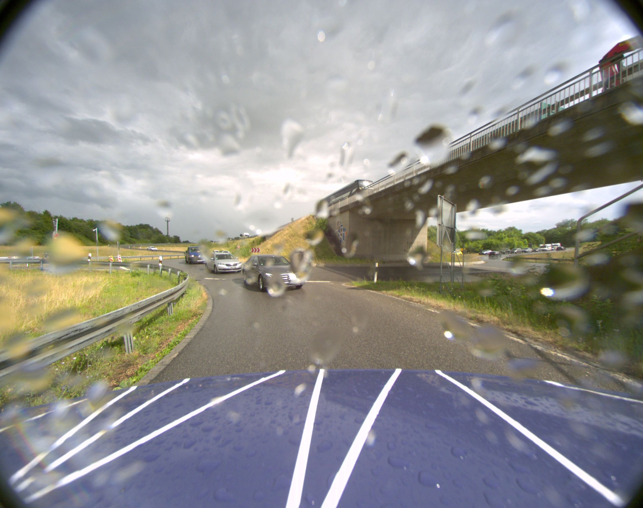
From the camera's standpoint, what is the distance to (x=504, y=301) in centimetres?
700

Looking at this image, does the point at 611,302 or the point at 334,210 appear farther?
the point at 334,210

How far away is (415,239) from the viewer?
94.5 feet

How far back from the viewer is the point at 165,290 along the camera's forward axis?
34.3 ft

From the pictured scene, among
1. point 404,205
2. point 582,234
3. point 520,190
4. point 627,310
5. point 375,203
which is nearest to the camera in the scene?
point 627,310

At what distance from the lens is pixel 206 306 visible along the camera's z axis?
24.1ft

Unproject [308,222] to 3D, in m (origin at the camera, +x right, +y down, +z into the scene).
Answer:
(-1.98, -4.70, 31.37)

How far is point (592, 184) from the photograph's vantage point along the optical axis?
41.8ft

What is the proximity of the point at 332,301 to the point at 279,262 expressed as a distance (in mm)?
4851

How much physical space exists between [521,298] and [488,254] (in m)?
60.0

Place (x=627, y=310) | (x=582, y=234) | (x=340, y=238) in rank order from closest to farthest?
(x=627, y=310) → (x=582, y=234) → (x=340, y=238)

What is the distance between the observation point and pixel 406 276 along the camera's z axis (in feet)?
48.6

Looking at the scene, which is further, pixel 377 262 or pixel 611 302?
pixel 377 262

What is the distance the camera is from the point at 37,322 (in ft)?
19.2

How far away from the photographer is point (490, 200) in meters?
16.8

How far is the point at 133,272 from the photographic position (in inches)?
658

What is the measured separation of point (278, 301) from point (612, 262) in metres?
8.70

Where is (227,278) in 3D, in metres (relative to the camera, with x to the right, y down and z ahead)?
(-6.07, 1.39, 14.33)

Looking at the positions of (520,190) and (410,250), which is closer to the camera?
(520,190)

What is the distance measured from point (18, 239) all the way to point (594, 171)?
407 feet

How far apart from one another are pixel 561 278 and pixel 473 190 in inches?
334

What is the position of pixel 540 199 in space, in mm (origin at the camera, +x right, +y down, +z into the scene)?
(16166, -4254, 16748)

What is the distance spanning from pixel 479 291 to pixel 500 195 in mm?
10048
